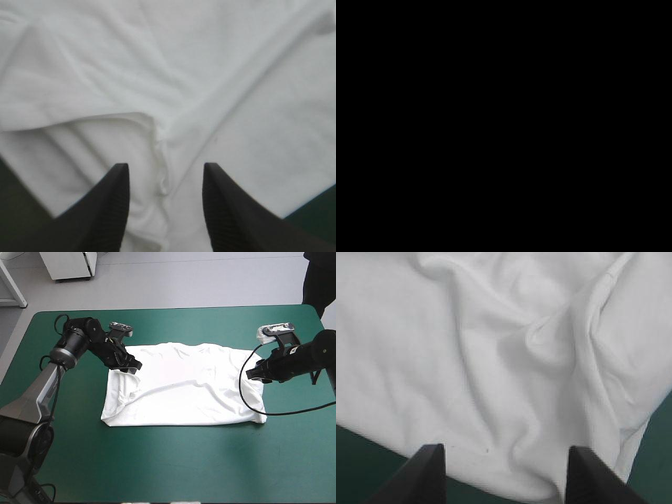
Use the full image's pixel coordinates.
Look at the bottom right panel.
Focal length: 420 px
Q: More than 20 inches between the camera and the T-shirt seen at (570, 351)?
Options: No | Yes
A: No
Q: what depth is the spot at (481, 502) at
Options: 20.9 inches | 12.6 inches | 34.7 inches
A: 12.6 inches
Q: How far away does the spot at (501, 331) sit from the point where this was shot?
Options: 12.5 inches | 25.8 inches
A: 12.5 inches
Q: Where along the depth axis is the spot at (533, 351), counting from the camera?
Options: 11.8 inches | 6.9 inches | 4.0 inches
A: 11.8 inches
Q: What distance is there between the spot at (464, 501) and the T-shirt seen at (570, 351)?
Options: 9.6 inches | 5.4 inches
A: 5.4 inches
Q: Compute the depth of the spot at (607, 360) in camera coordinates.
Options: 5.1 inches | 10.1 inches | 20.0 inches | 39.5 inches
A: 10.1 inches
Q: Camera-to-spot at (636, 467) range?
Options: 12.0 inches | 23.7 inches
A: 12.0 inches
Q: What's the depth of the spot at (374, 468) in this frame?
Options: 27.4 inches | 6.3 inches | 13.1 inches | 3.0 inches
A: 13.1 inches
